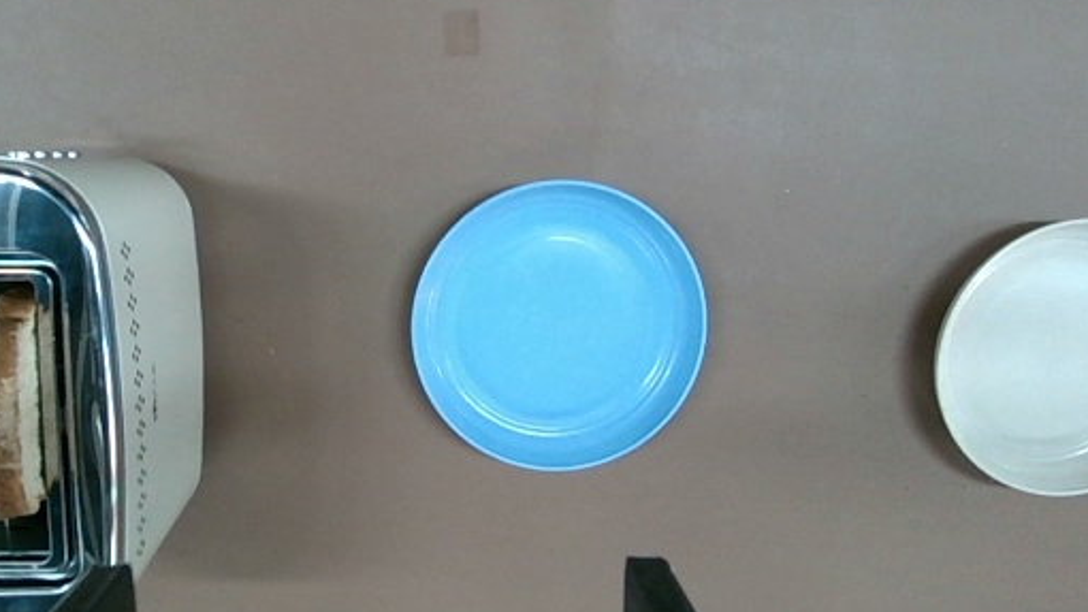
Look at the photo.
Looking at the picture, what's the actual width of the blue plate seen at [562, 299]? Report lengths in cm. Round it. 20
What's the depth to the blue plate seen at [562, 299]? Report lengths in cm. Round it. 57
